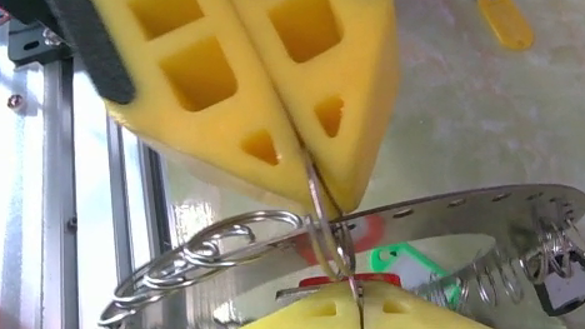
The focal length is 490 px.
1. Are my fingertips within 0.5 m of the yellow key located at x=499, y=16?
yep
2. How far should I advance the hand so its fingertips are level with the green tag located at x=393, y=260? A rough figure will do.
0.11 m
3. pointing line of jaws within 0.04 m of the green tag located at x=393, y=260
nope
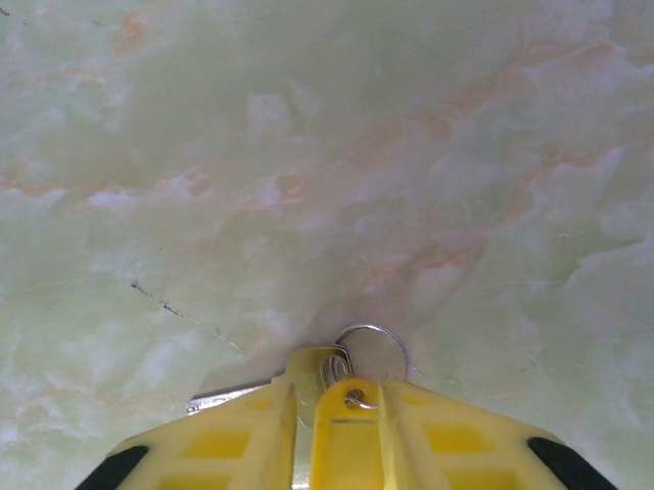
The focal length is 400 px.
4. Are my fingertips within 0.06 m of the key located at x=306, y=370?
yep
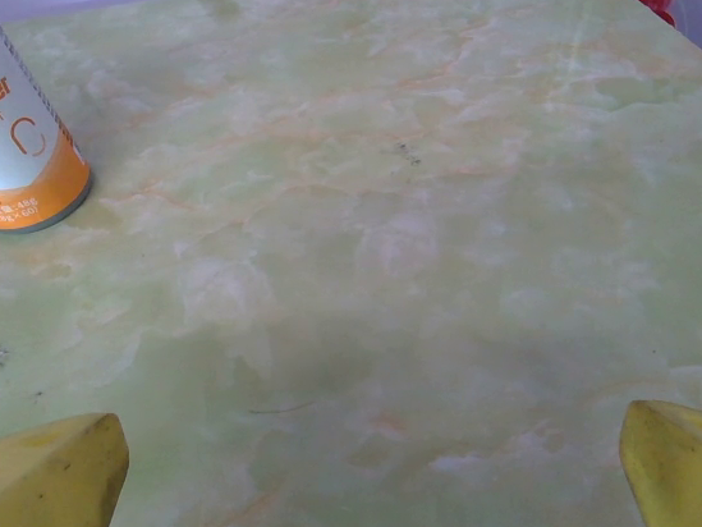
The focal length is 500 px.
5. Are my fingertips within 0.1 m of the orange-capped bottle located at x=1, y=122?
nope
